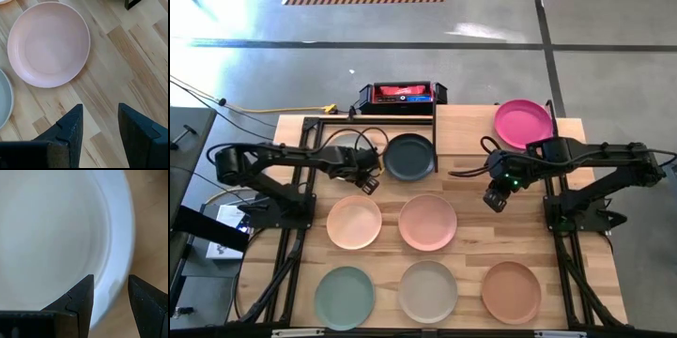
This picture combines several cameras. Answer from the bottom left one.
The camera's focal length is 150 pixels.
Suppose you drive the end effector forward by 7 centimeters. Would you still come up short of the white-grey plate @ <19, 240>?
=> No.
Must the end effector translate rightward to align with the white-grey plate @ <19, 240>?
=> No.
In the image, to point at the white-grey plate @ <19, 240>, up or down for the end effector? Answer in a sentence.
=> In the gripper's camera frame, the direction toward the white-grey plate @ <19, 240> is up.
